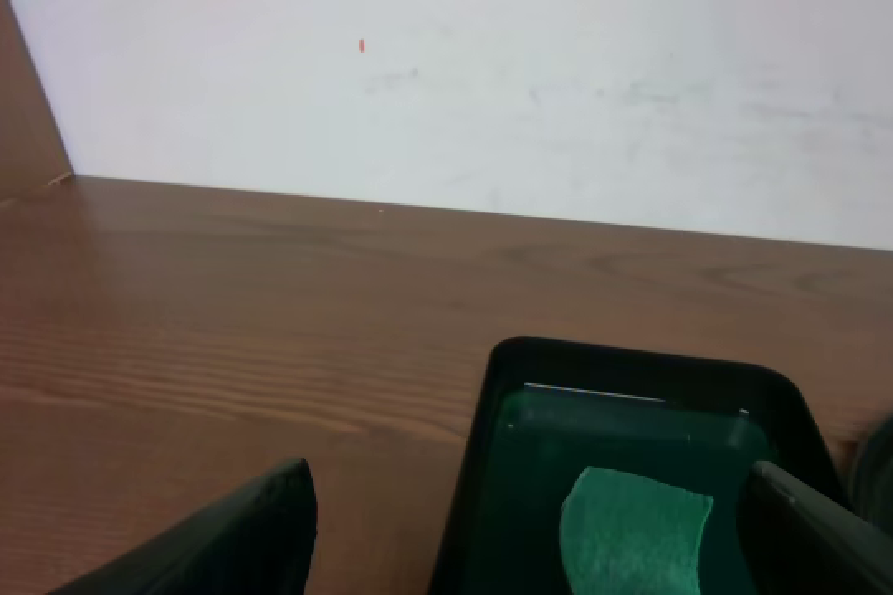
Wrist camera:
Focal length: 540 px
Q: Robot, how far forward along the gripper's pointing direction is the green sponge from your fingertips in millimeters?
A: Approx. 103 mm.
Q: In the gripper frame, how far must I translate up or down so I'm aligned with the green sponge in millimeters?
A: 124 mm down.
